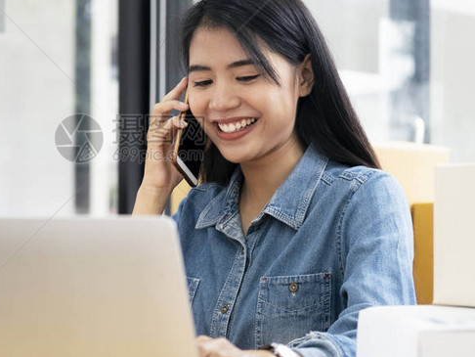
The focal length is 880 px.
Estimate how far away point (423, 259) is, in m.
1.42
